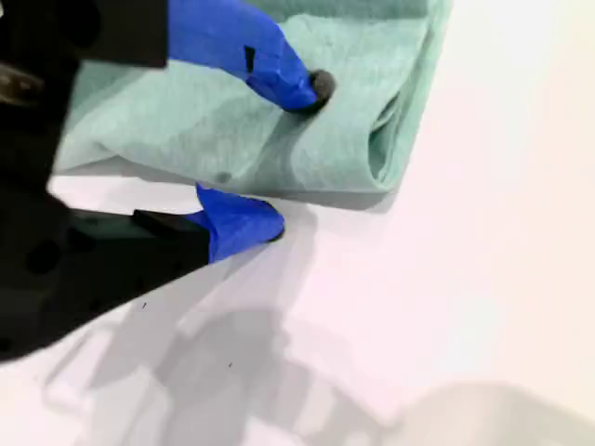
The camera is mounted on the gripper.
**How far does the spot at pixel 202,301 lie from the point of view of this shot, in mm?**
143 millimeters

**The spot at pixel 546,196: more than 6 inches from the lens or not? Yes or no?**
no

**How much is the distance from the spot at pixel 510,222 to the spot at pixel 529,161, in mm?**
18 millimeters

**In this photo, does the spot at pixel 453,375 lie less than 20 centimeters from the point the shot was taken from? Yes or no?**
yes

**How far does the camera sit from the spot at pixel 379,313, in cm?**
10.9 centimeters

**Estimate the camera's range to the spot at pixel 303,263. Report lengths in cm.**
12.5 centimeters

